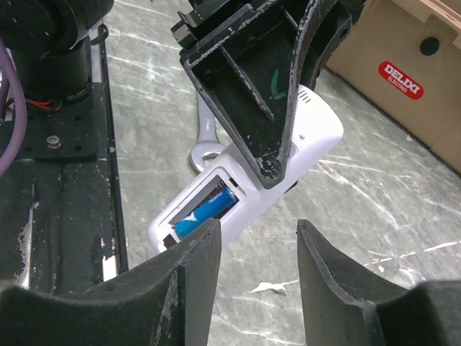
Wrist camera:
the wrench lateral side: left
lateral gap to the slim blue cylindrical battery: left by 21 millimeters
